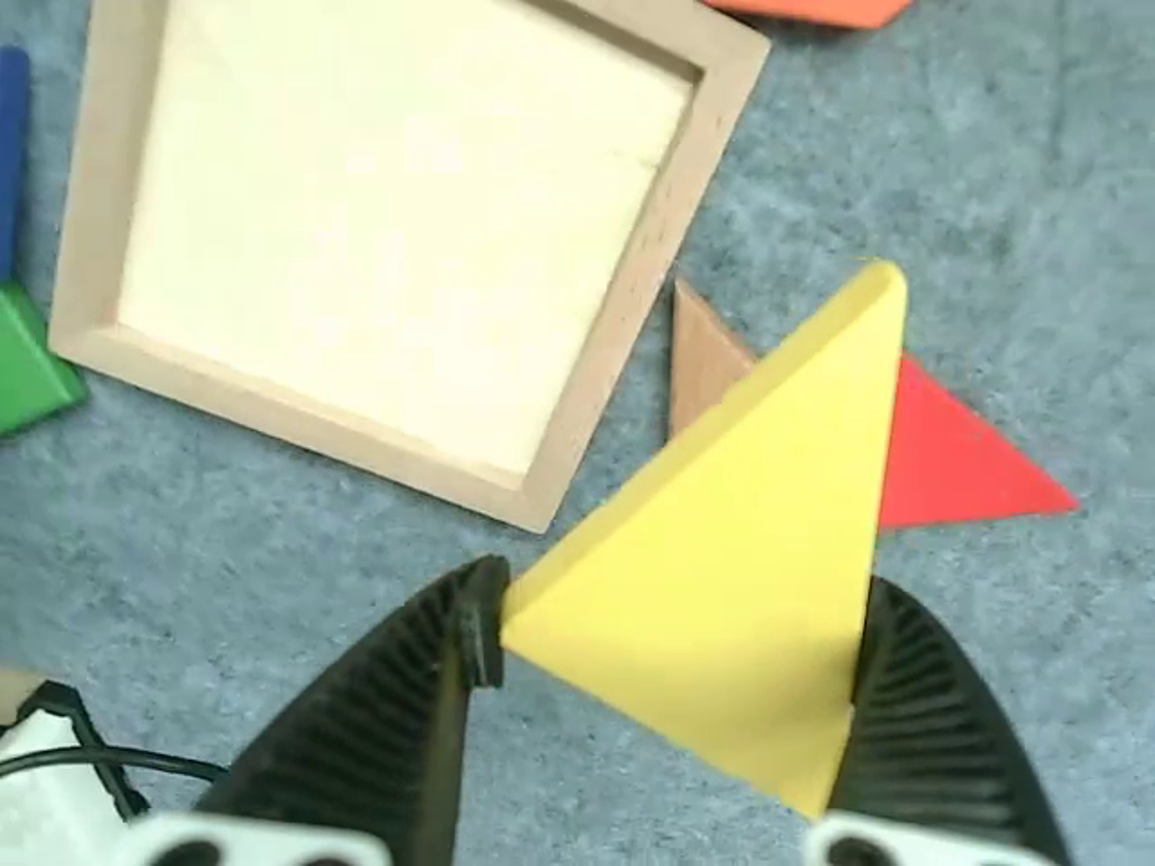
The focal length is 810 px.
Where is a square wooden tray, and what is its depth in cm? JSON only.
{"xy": [621, 350], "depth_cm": 18.1}
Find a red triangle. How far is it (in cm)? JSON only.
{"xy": [955, 469], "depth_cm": 19.2}
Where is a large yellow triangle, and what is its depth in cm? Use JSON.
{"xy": [740, 596], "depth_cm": 10.6}
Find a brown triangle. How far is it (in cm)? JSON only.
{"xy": [702, 350], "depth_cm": 18.0}
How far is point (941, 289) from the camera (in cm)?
18.3
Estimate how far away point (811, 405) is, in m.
0.095
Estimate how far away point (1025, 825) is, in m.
0.075
